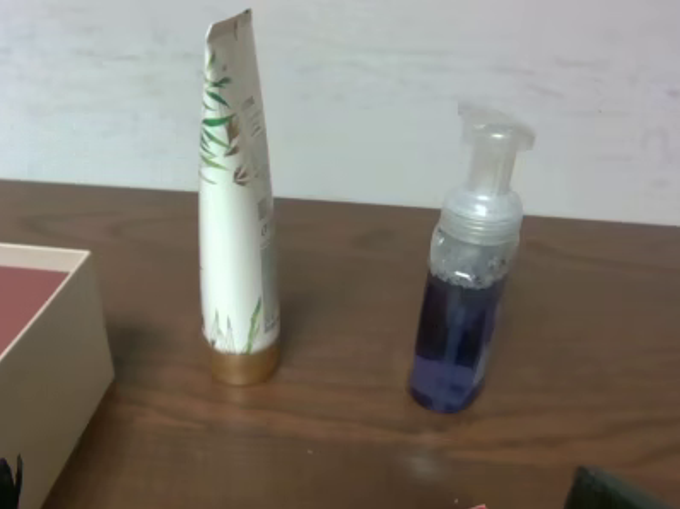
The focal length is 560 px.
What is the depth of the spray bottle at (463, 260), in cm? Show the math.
Actual size ≈ 4.2 cm
Edges: (428, 253), (509, 270)
Size in pixels = √((509 - 428)² + (270 - 253)²) = 83 px
Distance from the camera = focal length · actual size / size in pixels = 560 · 4.2 / 83 = 28.3 cm
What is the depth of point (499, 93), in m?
0.523
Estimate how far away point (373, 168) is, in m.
0.581
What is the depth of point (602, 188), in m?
0.560
